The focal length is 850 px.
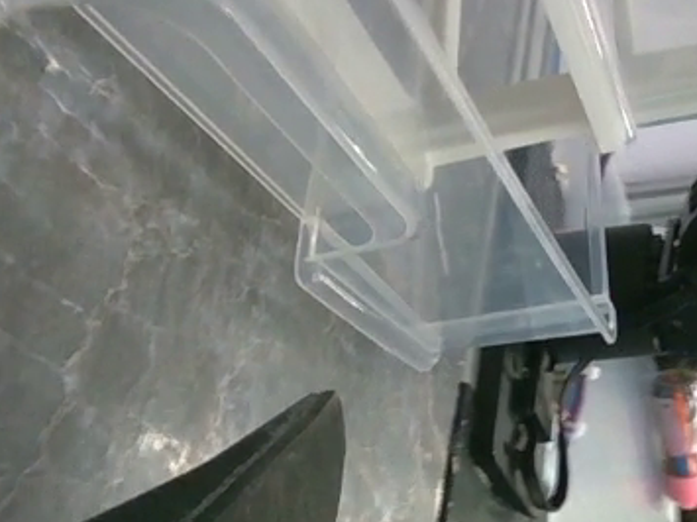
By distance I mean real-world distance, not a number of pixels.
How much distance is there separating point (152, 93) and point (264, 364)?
6.6cm

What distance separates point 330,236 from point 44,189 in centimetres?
9.4

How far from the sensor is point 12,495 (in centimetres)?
14.6

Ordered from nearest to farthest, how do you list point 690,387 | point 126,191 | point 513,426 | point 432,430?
point 126,191 → point 432,430 → point 513,426 → point 690,387

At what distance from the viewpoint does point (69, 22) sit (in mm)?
171

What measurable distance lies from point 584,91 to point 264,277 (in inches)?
3.80

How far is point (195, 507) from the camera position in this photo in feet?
0.322

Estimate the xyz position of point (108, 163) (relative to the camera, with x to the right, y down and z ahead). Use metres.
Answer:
(-0.043, -0.018, 0.175)

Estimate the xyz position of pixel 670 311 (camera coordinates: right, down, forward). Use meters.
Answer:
(0.134, 0.021, 0.336)

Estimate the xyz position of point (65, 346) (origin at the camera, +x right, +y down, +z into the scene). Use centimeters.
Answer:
(-4.7, 1.5, 15.9)

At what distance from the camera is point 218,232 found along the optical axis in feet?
0.663

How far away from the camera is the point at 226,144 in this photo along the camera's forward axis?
0.689ft

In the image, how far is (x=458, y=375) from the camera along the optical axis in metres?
0.322

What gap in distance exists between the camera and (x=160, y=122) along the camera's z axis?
189mm

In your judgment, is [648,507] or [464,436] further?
[648,507]

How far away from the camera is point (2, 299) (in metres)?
0.150

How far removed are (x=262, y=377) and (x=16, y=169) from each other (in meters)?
0.076

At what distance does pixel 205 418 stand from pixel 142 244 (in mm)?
39

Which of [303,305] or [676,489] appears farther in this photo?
[676,489]

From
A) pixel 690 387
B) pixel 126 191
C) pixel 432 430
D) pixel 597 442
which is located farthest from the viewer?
pixel 690 387

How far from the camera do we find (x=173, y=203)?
0.623 ft

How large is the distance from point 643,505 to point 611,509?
0.433ft
